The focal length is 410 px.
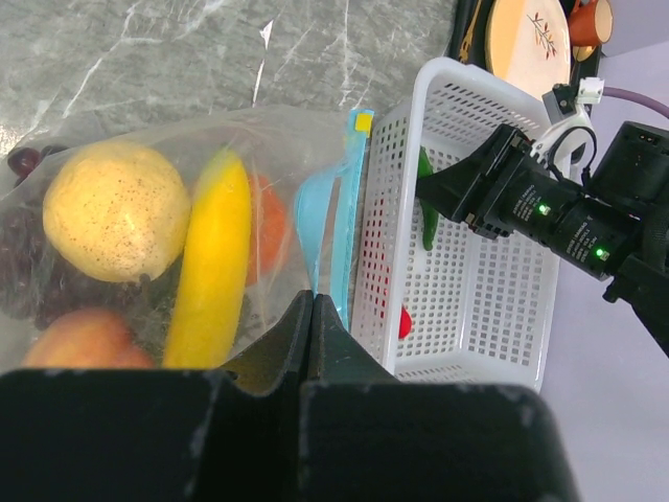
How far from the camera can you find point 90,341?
0.793ft

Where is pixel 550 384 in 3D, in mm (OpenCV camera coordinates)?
(397, 239, 741)

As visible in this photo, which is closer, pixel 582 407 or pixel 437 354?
pixel 437 354

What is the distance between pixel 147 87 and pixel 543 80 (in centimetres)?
56.0

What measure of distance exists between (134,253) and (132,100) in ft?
0.468

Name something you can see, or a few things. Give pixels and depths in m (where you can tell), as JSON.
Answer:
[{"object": "lemon", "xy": [115, 210], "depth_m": 0.228}, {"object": "teal zipper", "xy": [340, 210]}]

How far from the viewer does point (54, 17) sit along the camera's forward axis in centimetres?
28.1

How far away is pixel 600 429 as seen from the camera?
0.666 meters

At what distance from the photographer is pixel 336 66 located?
16.23 inches

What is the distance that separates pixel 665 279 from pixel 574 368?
1.702ft

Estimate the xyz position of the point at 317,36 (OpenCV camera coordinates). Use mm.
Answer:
(-15, -212, 397)

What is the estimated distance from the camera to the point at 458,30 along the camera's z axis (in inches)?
19.59

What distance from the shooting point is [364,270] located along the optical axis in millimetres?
430

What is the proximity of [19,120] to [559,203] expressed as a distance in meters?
0.408

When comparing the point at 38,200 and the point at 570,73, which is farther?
the point at 570,73

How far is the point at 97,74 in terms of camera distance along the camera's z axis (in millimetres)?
297

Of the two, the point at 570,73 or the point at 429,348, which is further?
the point at 570,73

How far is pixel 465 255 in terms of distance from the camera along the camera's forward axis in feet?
1.791
